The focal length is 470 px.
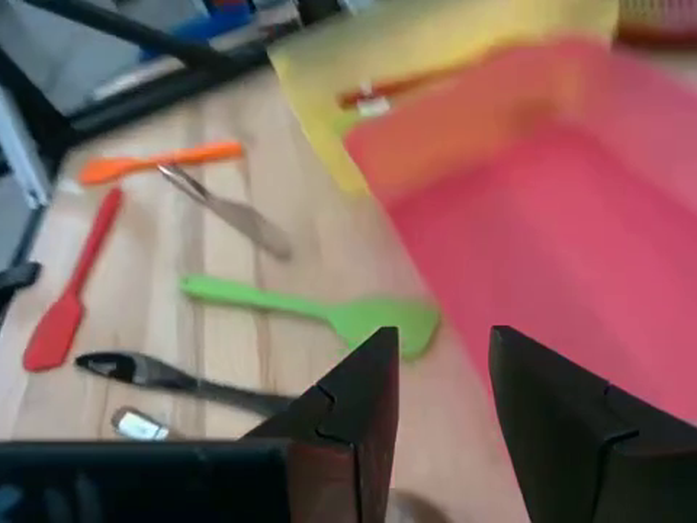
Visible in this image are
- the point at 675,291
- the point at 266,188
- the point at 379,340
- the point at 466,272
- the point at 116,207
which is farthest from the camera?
the point at 116,207

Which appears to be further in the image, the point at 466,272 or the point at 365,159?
the point at 365,159

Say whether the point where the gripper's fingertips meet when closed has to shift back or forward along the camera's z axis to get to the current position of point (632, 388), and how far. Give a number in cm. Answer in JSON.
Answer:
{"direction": "forward", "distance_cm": 11.0}

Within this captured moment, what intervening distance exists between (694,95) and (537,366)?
0.819ft

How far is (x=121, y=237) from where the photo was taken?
0.462m

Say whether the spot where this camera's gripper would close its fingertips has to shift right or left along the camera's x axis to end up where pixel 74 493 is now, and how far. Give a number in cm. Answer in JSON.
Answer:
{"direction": "left", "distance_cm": 4.3}

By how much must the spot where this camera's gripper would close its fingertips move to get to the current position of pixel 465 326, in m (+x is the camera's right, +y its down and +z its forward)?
(0.047, 0.020, 0.166)

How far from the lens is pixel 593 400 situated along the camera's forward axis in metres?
0.065

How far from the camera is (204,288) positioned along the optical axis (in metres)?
0.367

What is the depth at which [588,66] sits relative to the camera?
31.7 centimetres

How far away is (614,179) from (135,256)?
0.393 m

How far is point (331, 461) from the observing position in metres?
0.047

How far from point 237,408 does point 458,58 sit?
15.46 inches

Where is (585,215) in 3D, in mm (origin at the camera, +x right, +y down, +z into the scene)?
(156, -30, 294)

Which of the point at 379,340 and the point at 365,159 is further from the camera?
the point at 365,159

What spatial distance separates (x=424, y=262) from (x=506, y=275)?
0.184 feet

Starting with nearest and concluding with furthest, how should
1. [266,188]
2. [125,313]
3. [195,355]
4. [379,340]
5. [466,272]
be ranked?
[379,340], [466,272], [195,355], [125,313], [266,188]

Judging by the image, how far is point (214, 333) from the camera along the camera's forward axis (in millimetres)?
341

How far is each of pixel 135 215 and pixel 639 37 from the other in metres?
0.487

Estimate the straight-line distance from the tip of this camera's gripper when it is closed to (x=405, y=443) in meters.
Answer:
0.155

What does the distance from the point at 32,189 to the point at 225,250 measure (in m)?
0.303

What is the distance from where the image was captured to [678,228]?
26.3 cm

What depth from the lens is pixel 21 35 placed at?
154.93 inches

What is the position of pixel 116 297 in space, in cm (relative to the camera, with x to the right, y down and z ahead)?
(-18.8, 2.9, 40.4)

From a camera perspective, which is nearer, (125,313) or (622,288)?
(622,288)

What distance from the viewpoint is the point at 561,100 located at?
355 mm

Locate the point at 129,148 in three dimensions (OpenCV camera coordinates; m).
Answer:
(-0.256, -0.133, 0.582)
